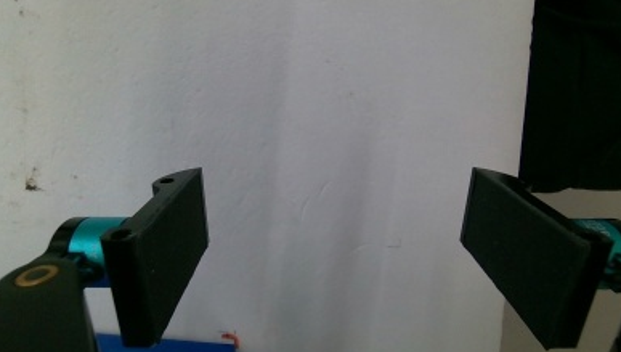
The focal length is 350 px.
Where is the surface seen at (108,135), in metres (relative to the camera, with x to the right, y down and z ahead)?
(-0.107, -0.021, 0.183)

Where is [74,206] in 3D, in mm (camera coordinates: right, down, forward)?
(-128, 17, 185)

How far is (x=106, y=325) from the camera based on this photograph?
18.9 centimetres

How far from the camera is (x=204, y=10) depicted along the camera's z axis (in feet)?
0.585

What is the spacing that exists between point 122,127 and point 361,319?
0.535ft

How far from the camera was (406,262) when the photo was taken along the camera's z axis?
184 mm

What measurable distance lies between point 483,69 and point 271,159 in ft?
0.384

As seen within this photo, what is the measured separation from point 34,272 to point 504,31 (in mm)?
208

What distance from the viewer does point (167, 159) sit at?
0.183 m

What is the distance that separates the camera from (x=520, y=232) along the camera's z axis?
8.3cm

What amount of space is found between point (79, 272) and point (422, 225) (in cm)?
15.7

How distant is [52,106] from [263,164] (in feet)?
0.385

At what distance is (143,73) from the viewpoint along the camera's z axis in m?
0.181

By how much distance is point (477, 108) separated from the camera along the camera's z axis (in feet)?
0.588

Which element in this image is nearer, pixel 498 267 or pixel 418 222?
pixel 498 267

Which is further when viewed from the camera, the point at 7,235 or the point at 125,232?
the point at 7,235

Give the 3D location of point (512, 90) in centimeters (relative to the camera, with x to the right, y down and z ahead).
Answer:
(10.3, -4.3, 17.8)

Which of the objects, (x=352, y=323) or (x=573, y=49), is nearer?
(x=352, y=323)

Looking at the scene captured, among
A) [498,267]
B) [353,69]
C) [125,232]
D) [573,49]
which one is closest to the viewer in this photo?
[125,232]

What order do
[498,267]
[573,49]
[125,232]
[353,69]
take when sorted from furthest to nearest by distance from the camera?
[573,49] > [353,69] > [498,267] > [125,232]

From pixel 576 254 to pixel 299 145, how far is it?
13.1 cm

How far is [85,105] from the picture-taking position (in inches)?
7.16

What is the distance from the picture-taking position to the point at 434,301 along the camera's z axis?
185mm
